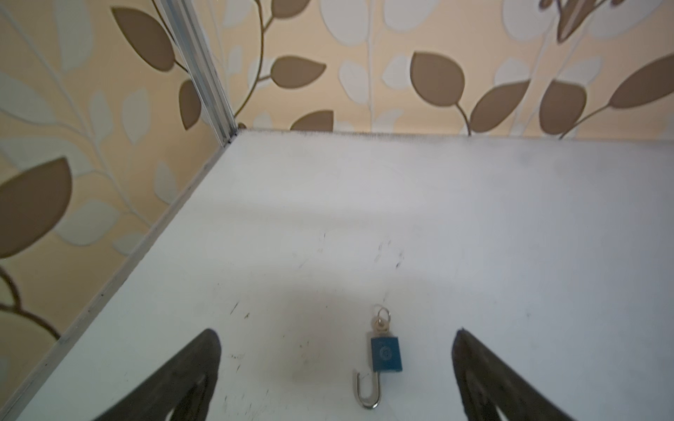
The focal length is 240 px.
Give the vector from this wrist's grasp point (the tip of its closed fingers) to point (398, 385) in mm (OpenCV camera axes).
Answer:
(52, 85, 101)

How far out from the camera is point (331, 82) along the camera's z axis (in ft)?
1.466

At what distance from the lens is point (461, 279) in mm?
254

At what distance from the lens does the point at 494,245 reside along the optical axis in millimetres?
280

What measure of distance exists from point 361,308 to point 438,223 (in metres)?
0.149

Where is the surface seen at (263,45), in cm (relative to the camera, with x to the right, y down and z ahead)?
(-13.1, -27.9, 42.4)

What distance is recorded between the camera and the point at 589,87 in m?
0.386

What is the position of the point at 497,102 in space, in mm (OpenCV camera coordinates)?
(292, -183, 423)

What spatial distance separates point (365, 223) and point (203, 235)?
0.712ft

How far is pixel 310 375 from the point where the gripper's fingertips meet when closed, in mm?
138

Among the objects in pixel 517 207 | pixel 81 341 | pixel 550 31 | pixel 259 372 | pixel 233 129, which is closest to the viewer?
pixel 259 372

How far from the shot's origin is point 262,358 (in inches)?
8.41

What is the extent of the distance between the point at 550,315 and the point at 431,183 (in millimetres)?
197

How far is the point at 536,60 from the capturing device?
37.4 cm

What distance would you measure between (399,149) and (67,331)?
20.16 inches

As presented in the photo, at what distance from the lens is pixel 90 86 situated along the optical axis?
29.4 centimetres

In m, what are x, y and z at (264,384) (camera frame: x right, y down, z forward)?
(-0.061, 0.139, 0.200)

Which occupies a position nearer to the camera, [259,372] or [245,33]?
[259,372]

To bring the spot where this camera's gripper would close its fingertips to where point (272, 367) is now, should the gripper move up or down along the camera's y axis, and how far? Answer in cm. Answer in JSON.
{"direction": "down", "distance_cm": 8.0}

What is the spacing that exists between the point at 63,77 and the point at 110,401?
32.6 cm

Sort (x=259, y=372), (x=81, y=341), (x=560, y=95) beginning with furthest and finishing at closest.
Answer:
(x=560, y=95) → (x=81, y=341) → (x=259, y=372)

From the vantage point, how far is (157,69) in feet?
1.249

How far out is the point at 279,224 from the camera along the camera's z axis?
319 millimetres

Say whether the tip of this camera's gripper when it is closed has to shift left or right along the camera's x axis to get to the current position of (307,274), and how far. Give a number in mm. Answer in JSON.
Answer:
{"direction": "left", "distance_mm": 32}

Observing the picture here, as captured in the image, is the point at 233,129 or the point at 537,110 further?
the point at 233,129

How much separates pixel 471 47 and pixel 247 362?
505mm

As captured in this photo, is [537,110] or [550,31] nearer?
[550,31]
